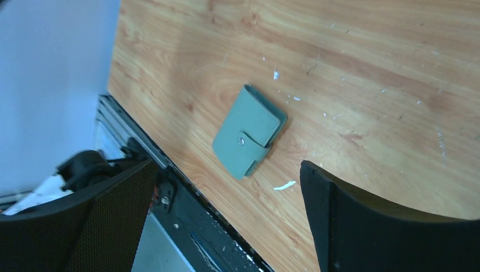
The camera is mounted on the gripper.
lateral gap from the fingertips to the card holder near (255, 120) - Right 2.7 cm.
remaining stroke from the fingertips to the card holder - 12.3 cm.
